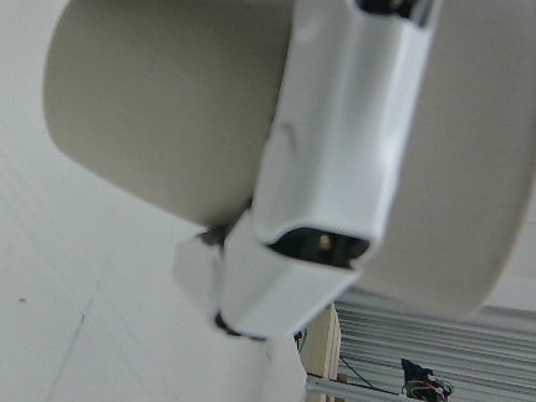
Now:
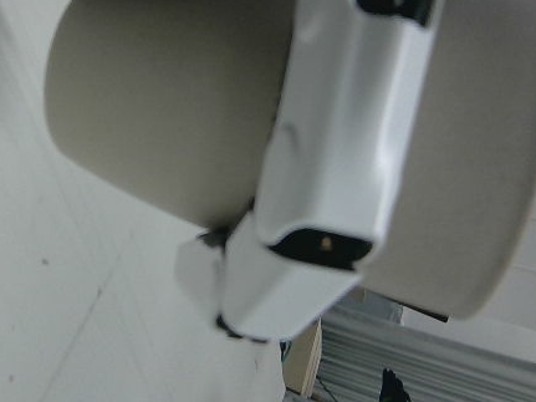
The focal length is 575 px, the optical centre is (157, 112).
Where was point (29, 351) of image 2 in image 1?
[19, 380]
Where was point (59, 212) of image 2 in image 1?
[28, 251]
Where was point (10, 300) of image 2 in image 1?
out of view
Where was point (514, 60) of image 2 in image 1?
moved
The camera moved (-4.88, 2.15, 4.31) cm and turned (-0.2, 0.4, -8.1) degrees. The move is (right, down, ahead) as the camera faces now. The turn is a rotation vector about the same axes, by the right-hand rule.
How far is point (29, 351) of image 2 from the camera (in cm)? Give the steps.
In image 1: (19, 380)
Lens distortion: small
Without the rotation = (19, 380) rotated by (0.2, -0.4, 8.1) degrees = (-21, 356)
Parallax in x = -21 - 29 = -50 px
Pixels from centre = -21 - 157 = -178 px
Depth = (focal length * move right - pixels from centre * move ahead) / parallax = (575 * (-4.88) - (-178) * 4.31) / (-50) = (-2806 - (-767.18)) / (-50) = -2038.82 / (-50) = 40.8 cm
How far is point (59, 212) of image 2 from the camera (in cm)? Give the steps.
In image 1: (28, 251)
Lens distortion: small
Without the rotation = (28, 251) rotated by (0.2, -0.4, 8.1) degrees = (6, 229)
Parallax in x = 6 - 59 = -53 px
Pixels from centre = 6 - 157 = -151 px
Depth = (focal length * move right - pixels from centre * move ahead) / parallax = (575 * (-4.88) - (-151) * 4.31) / (-53) = (-2806 - (-650.81)) / (-53) = -2155.19 / (-53) = 40.7 cm
